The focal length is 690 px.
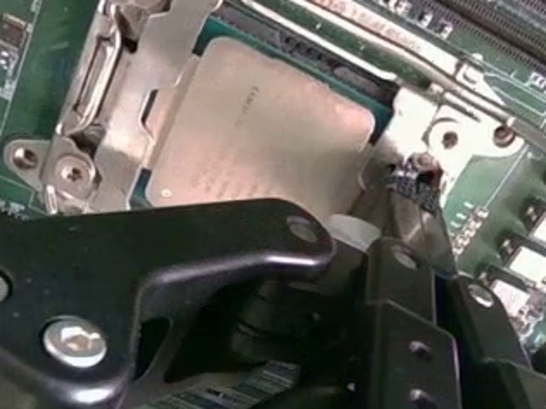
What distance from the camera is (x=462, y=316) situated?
0.116 metres

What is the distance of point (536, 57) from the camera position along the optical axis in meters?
0.140

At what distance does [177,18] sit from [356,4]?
0.036m

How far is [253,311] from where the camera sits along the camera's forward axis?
0.110 m

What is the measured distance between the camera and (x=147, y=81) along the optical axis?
5.78 inches

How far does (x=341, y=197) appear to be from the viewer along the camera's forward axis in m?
0.156

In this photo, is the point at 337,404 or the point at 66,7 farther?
the point at 66,7

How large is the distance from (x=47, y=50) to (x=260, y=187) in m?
0.054

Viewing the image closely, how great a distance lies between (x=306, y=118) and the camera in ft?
0.474

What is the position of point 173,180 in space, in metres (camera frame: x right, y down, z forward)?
(-0.021, -0.005, 0.155)

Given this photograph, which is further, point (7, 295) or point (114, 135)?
point (114, 135)

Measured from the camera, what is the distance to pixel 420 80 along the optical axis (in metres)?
0.146

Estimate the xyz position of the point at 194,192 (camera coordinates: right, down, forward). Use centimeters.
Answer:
(-1.7, -0.3, 15.5)

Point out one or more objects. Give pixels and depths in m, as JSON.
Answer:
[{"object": "cpu cover", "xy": [126, 33], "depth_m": 0.147}]

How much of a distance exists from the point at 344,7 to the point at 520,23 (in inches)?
1.43

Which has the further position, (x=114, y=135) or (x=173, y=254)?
(x=114, y=135)

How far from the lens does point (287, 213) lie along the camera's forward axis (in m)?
0.120

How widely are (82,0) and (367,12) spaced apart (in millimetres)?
59
